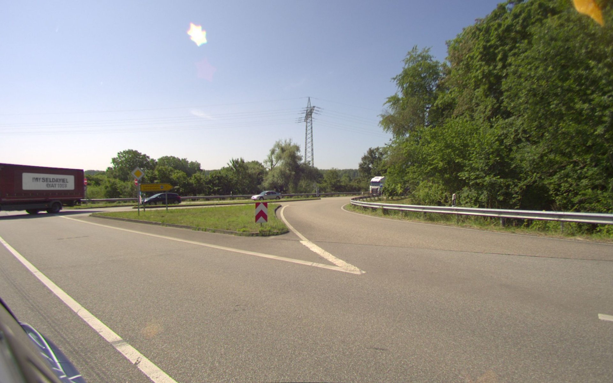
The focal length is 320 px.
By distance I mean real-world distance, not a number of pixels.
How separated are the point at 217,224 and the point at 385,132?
3154 centimetres

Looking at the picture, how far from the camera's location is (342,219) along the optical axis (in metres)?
17.5

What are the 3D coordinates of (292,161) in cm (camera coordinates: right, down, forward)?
(-175, -565, 6389)

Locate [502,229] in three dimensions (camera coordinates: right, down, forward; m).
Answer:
(7.48, 1.43, 11.85)

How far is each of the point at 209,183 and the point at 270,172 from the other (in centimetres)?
1435

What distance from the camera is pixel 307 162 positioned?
226ft

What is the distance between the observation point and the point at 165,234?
39.7ft

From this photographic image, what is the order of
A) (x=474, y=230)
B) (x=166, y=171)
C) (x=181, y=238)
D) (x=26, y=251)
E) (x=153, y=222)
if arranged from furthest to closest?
1. (x=166, y=171)
2. (x=153, y=222)
3. (x=474, y=230)
4. (x=181, y=238)
5. (x=26, y=251)

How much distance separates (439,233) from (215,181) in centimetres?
5106

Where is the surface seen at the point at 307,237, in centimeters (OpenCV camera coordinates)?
(19, 153, 1075)

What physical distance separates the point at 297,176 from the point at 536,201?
49.5 m

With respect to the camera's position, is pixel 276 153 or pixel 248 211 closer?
pixel 248 211

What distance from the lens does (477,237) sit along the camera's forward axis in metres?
10.3

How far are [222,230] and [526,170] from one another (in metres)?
16.6

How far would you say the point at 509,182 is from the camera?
17.1 metres

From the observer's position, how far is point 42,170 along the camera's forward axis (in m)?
25.0

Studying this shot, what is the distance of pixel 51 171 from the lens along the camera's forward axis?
2563 cm

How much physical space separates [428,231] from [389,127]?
29649 mm

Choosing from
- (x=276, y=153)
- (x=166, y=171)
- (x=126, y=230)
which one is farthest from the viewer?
(x=276, y=153)

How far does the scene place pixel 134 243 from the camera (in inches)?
386

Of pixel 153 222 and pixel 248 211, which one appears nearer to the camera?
pixel 153 222

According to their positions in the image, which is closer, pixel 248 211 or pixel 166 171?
pixel 248 211

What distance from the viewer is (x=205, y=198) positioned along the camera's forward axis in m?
58.1
